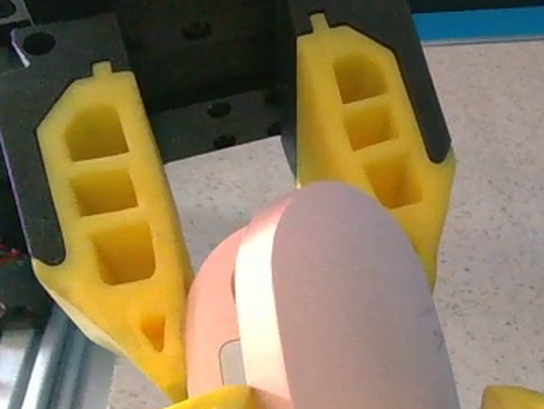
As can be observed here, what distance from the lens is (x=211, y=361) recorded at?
10.5cm

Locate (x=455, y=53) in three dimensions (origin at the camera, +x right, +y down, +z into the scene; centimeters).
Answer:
(20.1, -16.5, 68.1)

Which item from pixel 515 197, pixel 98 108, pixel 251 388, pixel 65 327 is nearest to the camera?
pixel 251 388

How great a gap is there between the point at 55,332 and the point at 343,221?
43.2 centimetres

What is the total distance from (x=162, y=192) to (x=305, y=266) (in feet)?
0.15

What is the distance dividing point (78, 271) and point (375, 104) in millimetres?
65

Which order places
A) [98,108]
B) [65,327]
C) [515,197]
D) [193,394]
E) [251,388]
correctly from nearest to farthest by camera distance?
[251,388] < [193,394] < [98,108] < [65,327] < [515,197]

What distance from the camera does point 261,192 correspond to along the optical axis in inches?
22.21

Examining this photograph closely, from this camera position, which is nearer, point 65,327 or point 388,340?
point 388,340

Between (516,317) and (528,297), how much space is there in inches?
0.83

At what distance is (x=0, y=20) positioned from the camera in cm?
14.2

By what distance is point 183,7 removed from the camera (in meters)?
0.15

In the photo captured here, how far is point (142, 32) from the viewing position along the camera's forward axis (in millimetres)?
150

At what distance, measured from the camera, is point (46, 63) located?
131mm

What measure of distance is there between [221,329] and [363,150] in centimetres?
4.8

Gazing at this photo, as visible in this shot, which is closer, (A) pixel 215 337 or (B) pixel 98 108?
(A) pixel 215 337

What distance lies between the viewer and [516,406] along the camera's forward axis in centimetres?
7.8

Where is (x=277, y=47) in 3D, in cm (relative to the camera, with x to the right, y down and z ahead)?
(0.2, -3.9, 16.1)

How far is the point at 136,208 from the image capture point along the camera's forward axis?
125 mm

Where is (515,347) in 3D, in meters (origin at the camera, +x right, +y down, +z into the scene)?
(0.168, 0.099, 0.432)

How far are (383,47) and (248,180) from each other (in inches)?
17.48

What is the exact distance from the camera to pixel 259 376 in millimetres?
86
